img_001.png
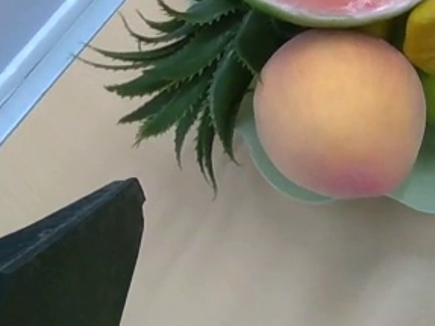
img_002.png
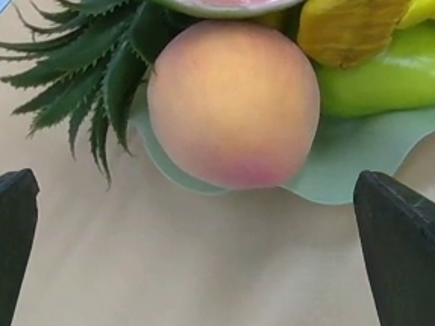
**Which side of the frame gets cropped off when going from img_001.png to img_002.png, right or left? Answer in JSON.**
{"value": "left"}

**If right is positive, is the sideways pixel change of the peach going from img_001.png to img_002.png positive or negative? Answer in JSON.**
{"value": "negative"}

